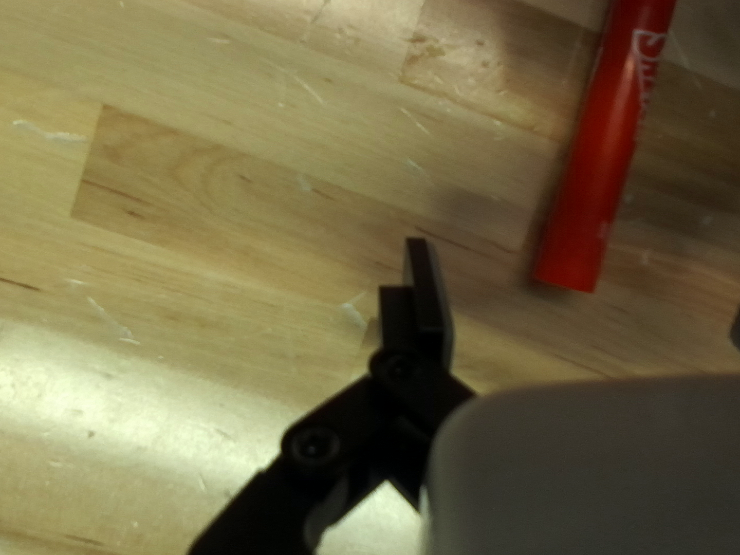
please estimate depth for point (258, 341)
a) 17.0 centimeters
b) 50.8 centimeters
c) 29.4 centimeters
a
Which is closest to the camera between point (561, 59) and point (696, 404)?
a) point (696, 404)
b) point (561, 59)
a
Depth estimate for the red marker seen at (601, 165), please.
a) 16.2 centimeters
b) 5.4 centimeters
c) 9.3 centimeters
a
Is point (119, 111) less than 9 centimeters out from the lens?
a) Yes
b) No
b
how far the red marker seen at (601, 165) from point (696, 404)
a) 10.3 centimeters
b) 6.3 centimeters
a
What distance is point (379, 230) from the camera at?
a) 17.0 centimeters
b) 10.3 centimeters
a
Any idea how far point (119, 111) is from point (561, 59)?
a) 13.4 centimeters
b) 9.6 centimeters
a
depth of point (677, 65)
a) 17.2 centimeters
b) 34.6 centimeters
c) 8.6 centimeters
a
